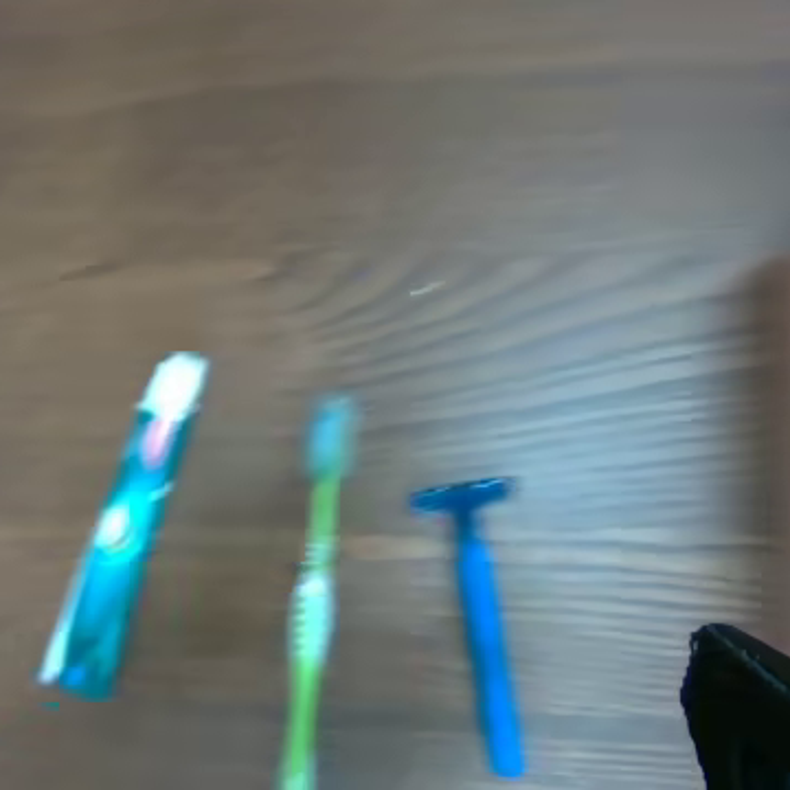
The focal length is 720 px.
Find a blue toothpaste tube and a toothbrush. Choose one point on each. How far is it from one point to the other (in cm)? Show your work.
Blue toothpaste tube: pixel (123, 527), depth: about 29.8 cm
Toothbrush: pixel (321, 547), depth: about 30.4 cm
Gap across the image: about 8.3 cm
Depth gap = 30.4 - 29.8 = 0.6 cm
Straight-line distance = sqrt(gap across the image^2 + depth gap^2) = sqrt(8.3^2 + 0.6^2) = 8.3 cm
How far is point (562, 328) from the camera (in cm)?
30.8
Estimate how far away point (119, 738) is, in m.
0.300
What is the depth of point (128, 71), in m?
0.353
